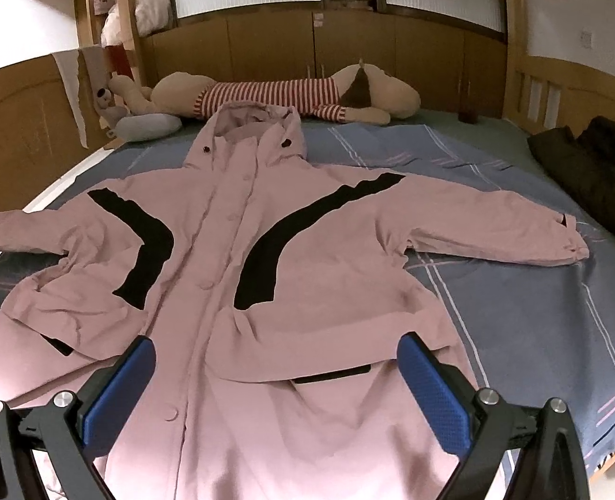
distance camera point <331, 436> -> roughly 0.153 m
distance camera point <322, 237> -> roughly 0.347 m
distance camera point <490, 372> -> roughly 0.231 m
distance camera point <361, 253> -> roughly 0.306 m
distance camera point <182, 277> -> roughly 0.301 m
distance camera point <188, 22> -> roughly 0.976 m
